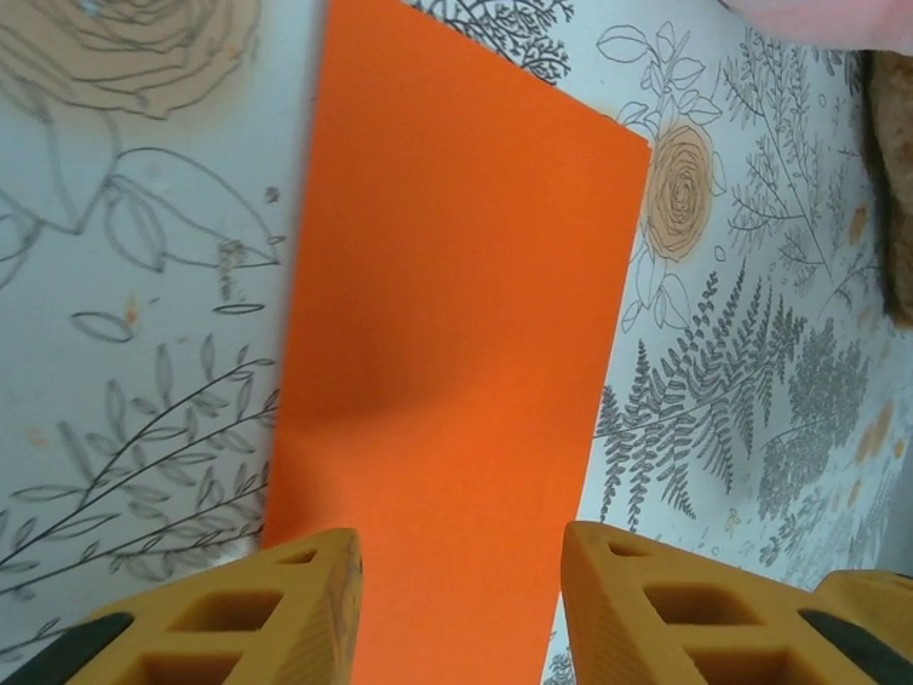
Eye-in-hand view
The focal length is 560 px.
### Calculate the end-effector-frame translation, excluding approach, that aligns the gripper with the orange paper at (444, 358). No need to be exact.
0 centimetres to the left, then 2 centimetres up

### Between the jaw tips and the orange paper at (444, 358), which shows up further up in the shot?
the orange paper at (444, 358)

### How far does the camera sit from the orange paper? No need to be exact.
12 centimetres

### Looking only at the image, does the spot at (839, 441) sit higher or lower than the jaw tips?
higher

